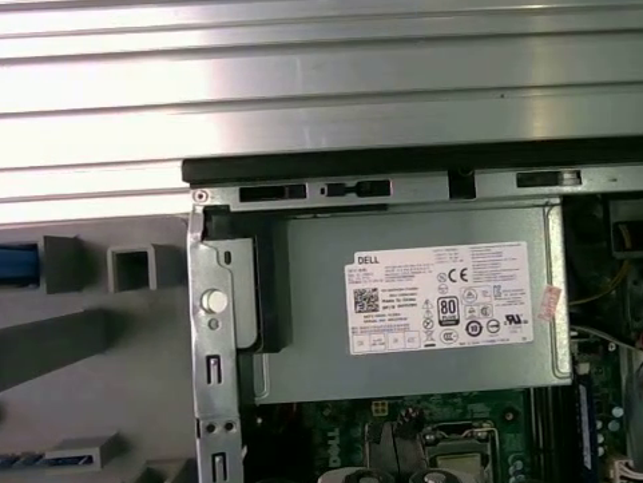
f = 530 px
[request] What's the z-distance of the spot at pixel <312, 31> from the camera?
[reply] 38 cm
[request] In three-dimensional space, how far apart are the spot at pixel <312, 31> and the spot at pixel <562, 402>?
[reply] 31 cm
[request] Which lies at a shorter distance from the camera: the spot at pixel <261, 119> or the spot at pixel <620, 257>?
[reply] the spot at pixel <620, 257>
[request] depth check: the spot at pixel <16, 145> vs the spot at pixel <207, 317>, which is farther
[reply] the spot at pixel <16, 145>
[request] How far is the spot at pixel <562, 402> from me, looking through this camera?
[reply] 34 cm
